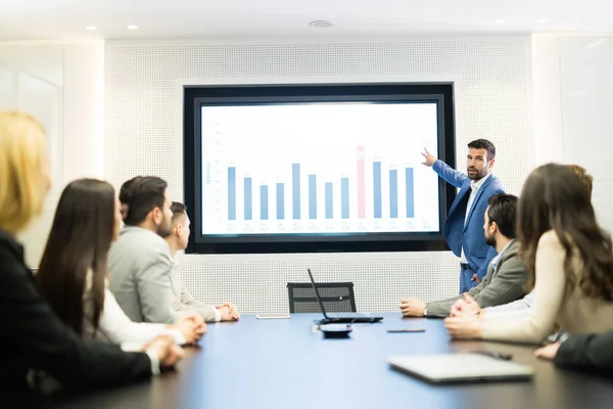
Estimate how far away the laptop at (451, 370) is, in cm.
141.8
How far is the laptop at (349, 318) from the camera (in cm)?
286.5
